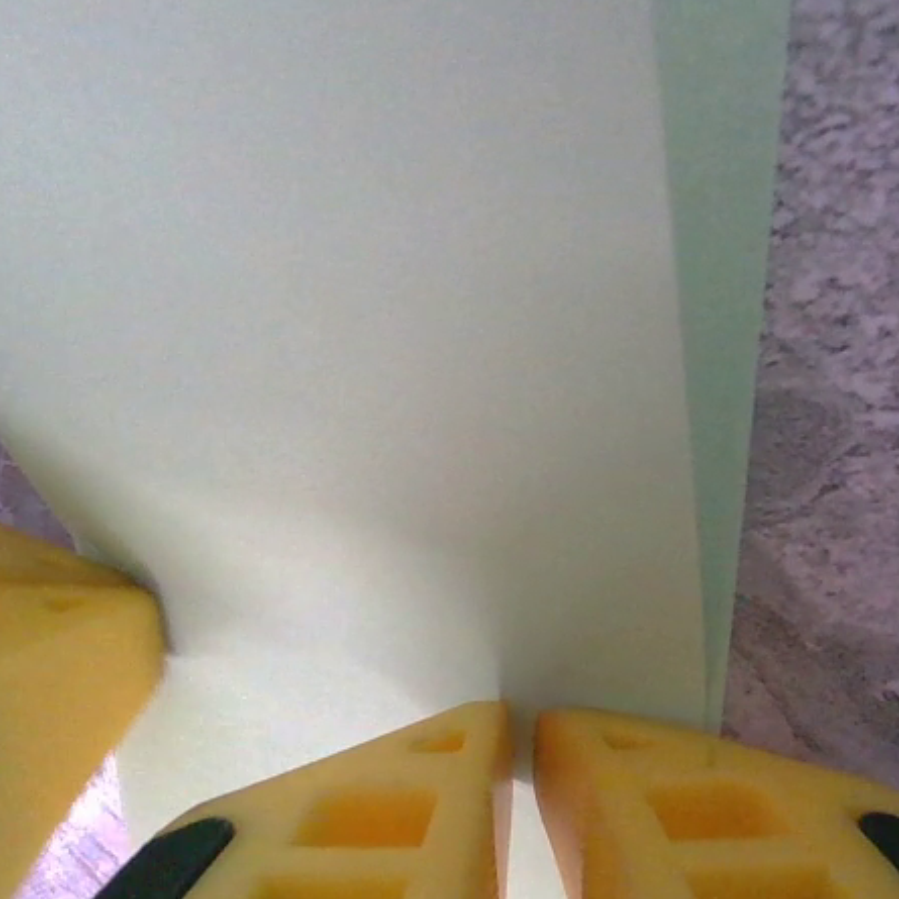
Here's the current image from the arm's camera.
the paper at pixel (x=340, y=293) left or right of hand = left
